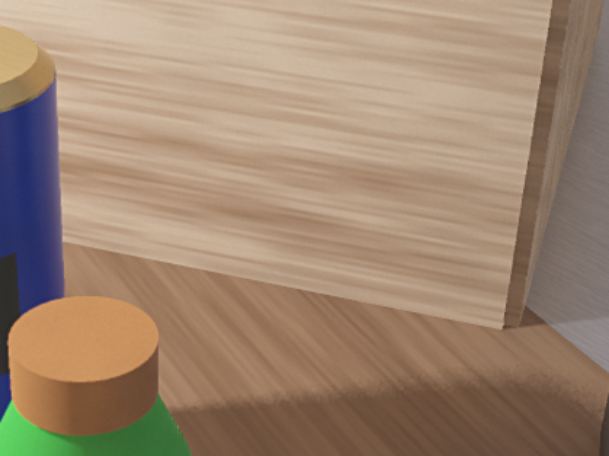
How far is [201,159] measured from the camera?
0.474 meters

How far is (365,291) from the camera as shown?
1.579ft

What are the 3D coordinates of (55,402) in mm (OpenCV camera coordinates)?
(-48, 34, 261)

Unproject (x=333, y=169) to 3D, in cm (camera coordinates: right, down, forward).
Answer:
(1.0, -2.0, 46.1)

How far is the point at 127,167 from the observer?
19.06 inches

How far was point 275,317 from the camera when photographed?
472mm

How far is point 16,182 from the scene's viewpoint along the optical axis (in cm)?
31.8

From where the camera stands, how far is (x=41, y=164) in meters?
0.324

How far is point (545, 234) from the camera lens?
0.533 metres

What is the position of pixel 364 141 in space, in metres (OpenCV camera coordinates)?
(0.020, -0.029, 0.453)

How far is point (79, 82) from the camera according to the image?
0.472m

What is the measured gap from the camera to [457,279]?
469mm
